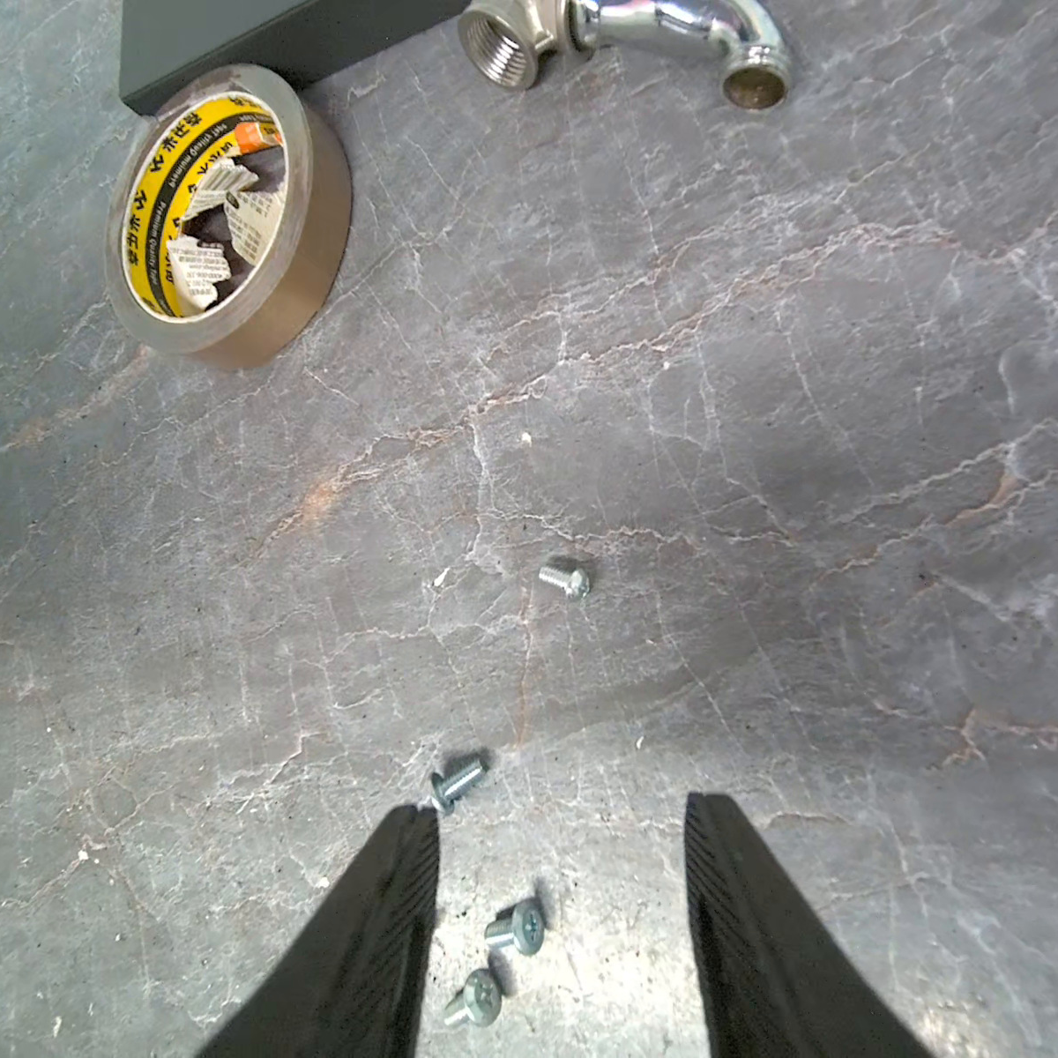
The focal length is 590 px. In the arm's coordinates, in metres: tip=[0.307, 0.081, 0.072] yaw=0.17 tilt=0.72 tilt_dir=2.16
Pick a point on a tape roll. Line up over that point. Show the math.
Tape roll: pixel (234, 112)
Going straight down, the gripper lands at: (647, 763)
Gap right in the picture: about -0.145 m
Gap up in the picture: about 0.207 m
Picture right, in the arm's axes = (cos(yaw), sin(yaw)) = (cos(0.17), sin(0.17)) = (0.986, 0.169)
Picture up, in the arm's axes = (-sin(yaw), cos(yaw)) = (-0.169, 0.986)
Move = gap right * picture right + gap up * picture up = -0.145 * (0.986, 0.169) + 0.207 * (-0.169, 0.986) = (-0.178, 0.180) m
Target = tip + move = (0.307, 0.081) + (-0.178, 0.180) = (0.129, 0.261) m
Distance to move = sqrt((-0.178)^2 + 0.180^2) = 0.253 m
Lined up already (within 0.02 m)? 0.253 >= 0.02, so no
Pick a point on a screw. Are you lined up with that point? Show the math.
Screw: pixel (476, 1004)
Going straight down, the gripper lands at: (647, 763)
Gap right in the picture: about -0.046 m
Gap up in the picture: about -0.060 m
Picture right, in the arm's axes = (cos(yaw), sin(yaw)) = (cos(0.17), sin(0.17)) = (0.986, 0.169)
Picture up, in the arm's axes = (-sin(yaw), cos(yaw)) = (-0.169, 0.986)
Move = gap right * picture right + gap up * picture up = -0.046 * (0.986, 0.169) + (-0.060) * (-0.169, 0.986) = (-0.035, -0.067) m
Target = tip + move = (0.307, 0.081) + (-0.035, -0.067) = (0.272, 0.014) m
Distance to move = sqrt((-0.035)^2 + (-0.067)^2) = 0.076 m
Lined up (within 0.02 m)? 0.076 >= 0.02, so no
